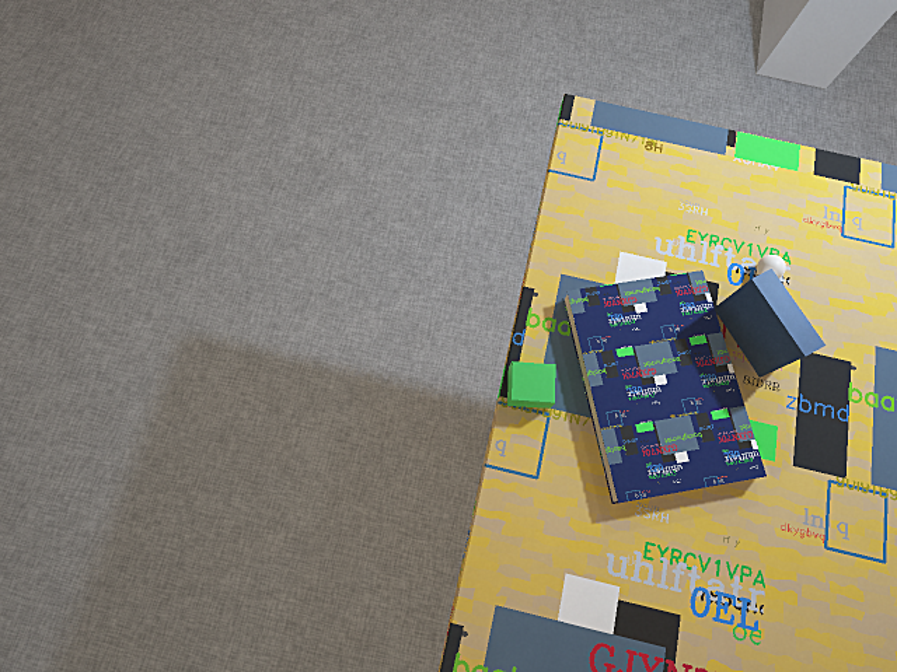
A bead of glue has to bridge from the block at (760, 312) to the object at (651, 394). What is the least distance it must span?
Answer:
1.1 cm
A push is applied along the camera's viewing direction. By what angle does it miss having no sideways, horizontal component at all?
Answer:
17°
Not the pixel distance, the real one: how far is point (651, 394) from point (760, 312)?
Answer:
14.1 cm
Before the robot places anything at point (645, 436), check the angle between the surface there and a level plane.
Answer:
0°
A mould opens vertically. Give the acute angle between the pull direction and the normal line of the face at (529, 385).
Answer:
0°
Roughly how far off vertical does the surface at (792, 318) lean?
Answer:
90°
